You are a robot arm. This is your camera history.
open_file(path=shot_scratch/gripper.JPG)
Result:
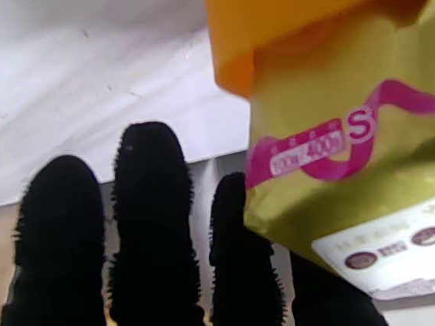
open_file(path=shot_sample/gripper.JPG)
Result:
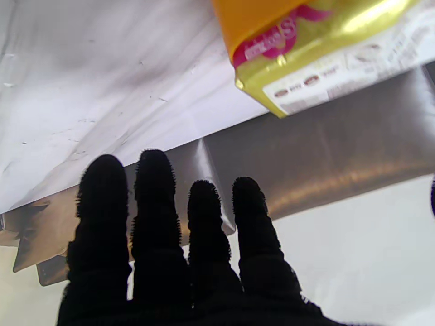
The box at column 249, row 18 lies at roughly 11.4 centimeters from the camera.
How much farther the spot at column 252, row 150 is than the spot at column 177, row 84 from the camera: 19.8 centimeters.
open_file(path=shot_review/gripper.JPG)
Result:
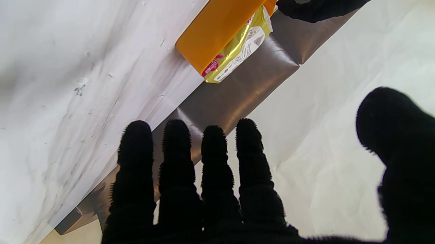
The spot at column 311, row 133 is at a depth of 60.6 centimeters.
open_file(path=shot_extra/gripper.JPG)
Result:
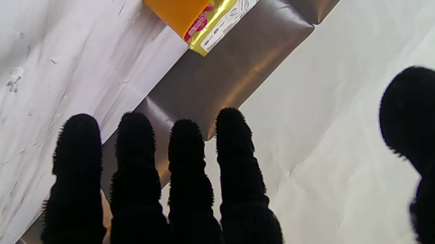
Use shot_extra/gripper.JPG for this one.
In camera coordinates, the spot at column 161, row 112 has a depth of 59.8 centimeters.
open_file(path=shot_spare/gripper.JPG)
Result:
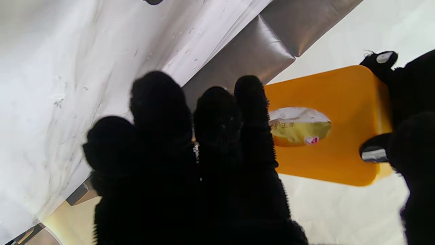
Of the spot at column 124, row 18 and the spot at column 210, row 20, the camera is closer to the spot at column 124, row 18.
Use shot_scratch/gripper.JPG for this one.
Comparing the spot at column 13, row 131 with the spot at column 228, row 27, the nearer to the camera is the spot at column 228, row 27.
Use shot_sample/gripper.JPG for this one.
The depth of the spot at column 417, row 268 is 37.4 centimeters.
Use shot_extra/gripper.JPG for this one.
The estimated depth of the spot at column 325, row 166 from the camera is 61.5 centimeters.
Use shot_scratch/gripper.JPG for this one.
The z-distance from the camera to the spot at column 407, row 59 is 7.2 centimeters.
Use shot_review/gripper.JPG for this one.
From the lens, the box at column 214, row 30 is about 26.7 centimeters away.
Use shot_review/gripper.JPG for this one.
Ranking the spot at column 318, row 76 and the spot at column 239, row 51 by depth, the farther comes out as the spot at column 318, row 76.
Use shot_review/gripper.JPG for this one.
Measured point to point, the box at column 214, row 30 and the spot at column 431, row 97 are 82.7 centimeters apart.
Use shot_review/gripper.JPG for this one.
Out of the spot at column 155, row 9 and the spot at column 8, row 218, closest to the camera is the spot at column 155, row 9.
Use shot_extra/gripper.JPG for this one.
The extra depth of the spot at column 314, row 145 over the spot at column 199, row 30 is 35.6 centimeters.
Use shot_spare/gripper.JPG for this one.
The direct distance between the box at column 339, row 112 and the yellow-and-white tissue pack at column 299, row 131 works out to 4.3 centimeters.
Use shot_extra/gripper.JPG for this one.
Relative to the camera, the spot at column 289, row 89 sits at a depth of 62.1 centimeters.
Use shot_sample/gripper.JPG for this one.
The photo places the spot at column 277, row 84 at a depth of 13.1 centimeters.
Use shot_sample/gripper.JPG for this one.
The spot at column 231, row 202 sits 43.2 centimeters from the camera.
